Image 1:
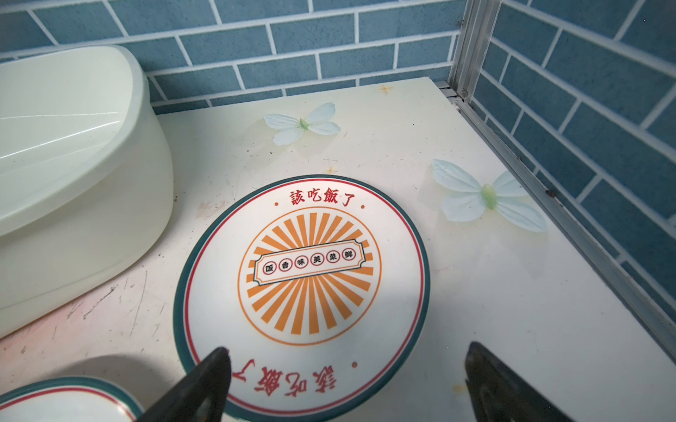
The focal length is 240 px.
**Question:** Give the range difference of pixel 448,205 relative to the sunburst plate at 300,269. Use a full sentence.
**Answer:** Seen from the camera, pixel 448,205 lies further off than the sunburst plate at 300,269 by about 3 centimetres.

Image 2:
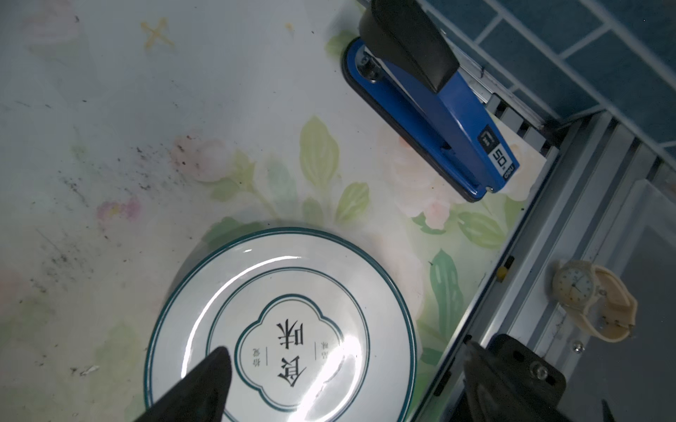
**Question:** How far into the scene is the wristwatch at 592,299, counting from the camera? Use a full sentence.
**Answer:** The distance from the camera to the wristwatch at 592,299 is 18 centimetres.

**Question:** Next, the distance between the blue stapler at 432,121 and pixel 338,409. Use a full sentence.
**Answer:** The distance of the blue stapler at 432,121 from pixel 338,409 is about 21 centimetres.

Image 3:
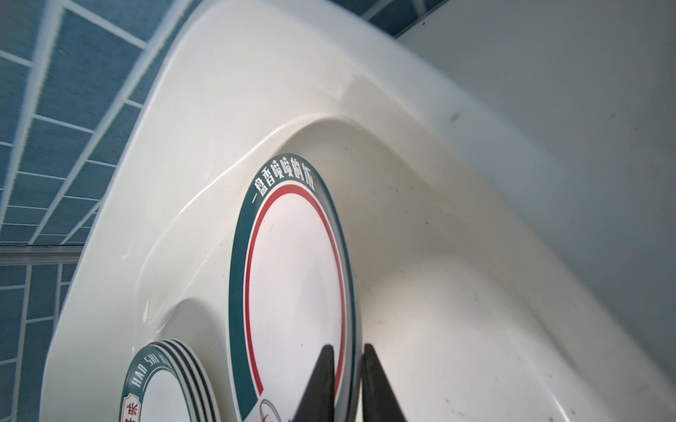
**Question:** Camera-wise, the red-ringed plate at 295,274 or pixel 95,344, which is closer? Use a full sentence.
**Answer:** Measured from the camera, the closer of the red-ringed plate at 295,274 and pixel 95,344 is the red-ringed plate at 295,274.

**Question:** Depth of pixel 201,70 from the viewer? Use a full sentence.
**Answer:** Seen from the camera, pixel 201,70 lies at a depth of 13 centimetres.

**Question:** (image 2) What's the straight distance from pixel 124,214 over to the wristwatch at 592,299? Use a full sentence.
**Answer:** Going straight from pixel 124,214 to the wristwatch at 592,299 covers 35 centimetres.

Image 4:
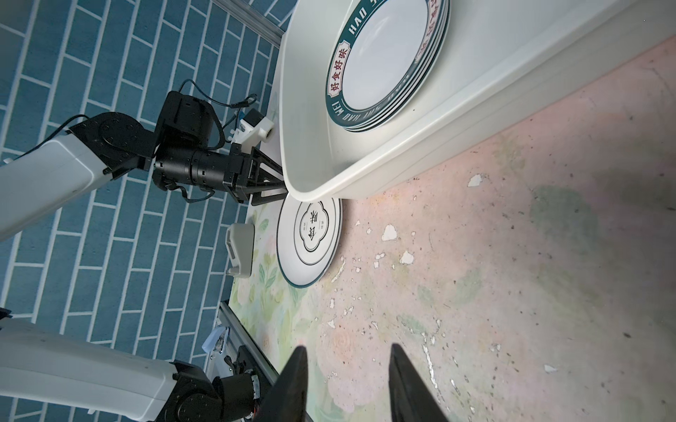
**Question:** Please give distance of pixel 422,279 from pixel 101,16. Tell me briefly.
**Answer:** The estimated distance from pixel 101,16 to pixel 422,279 is 74 centimetres.

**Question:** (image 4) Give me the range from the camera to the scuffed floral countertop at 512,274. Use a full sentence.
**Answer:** The scuffed floral countertop at 512,274 appears at a camera distance of 18 centimetres.

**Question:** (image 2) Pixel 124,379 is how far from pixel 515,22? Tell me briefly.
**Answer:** Pixel 515,22 and pixel 124,379 are 40 centimetres apart.

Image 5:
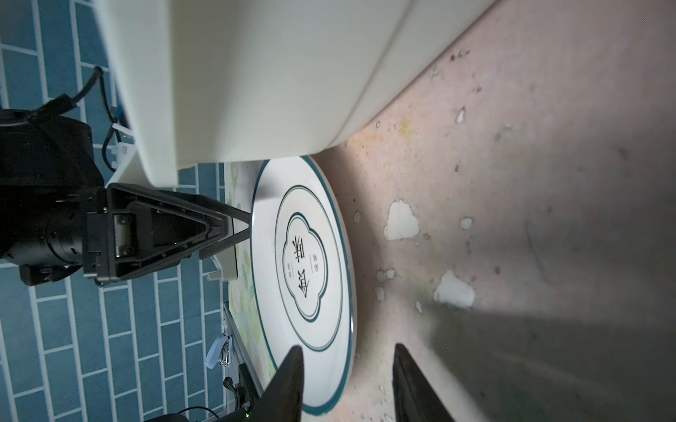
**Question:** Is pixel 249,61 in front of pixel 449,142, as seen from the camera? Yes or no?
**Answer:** yes

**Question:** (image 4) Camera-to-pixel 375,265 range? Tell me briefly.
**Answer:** Measured from the camera, pixel 375,265 is 28 centimetres away.

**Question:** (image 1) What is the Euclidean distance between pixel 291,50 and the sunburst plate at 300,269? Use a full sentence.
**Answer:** Measured point to point, pixel 291,50 and the sunburst plate at 300,269 are 33 centimetres apart.

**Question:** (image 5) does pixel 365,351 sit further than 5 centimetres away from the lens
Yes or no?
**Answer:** yes

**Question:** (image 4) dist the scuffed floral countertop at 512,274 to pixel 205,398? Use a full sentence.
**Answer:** In the real scene, the scuffed floral countertop at 512,274 and pixel 205,398 are separated by 41 centimetres, point to point.

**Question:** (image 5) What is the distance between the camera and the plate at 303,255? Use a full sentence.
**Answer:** The image puts the plate at 303,255 at a depth of 18 centimetres.

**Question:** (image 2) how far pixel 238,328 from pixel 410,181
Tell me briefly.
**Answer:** The distance of pixel 238,328 from pixel 410,181 is about 17 centimetres.

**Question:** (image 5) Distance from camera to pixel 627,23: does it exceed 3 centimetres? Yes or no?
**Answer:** yes

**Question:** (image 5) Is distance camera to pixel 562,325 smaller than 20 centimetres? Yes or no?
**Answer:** yes

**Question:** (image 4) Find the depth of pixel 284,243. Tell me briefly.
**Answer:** The depth of pixel 284,243 is 43 centimetres.

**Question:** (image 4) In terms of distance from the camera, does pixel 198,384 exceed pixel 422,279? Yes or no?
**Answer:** yes

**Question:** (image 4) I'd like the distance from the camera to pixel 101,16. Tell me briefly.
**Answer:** The camera's distance to pixel 101,16 comes out to 47 centimetres.

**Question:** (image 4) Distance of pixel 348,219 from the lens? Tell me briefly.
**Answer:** Pixel 348,219 has a depth from the camera of 33 centimetres.

